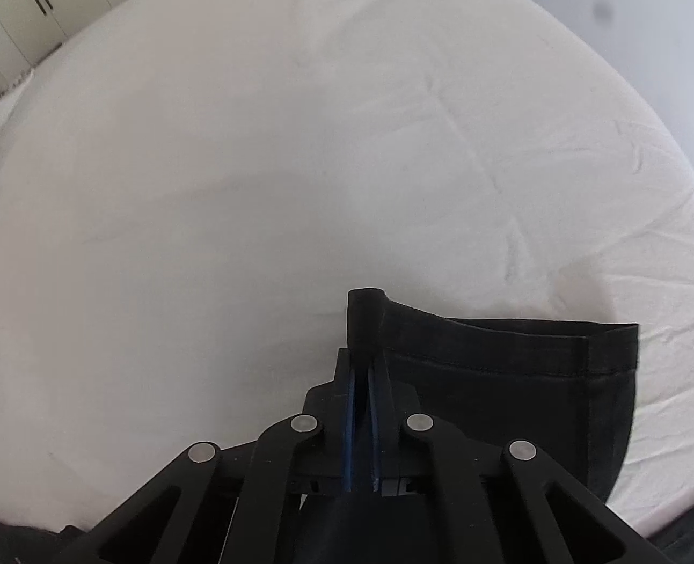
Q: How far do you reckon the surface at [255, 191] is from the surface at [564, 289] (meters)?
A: 0.227m
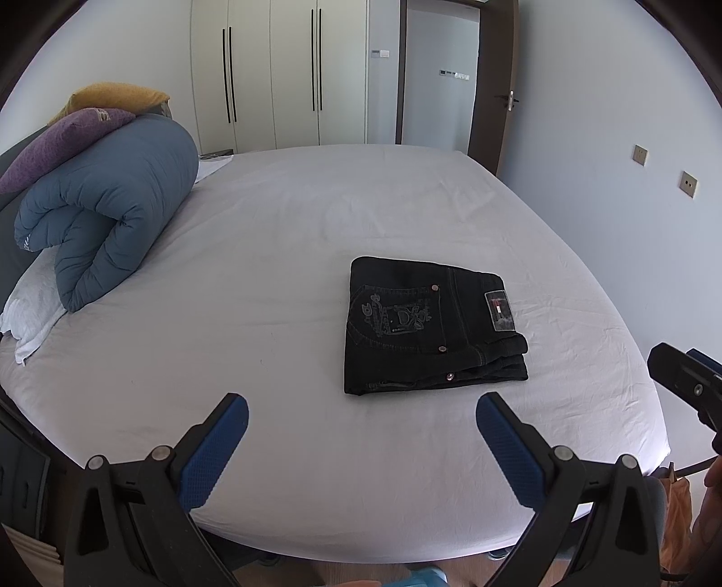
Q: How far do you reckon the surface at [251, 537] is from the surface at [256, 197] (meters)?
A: 0.920m
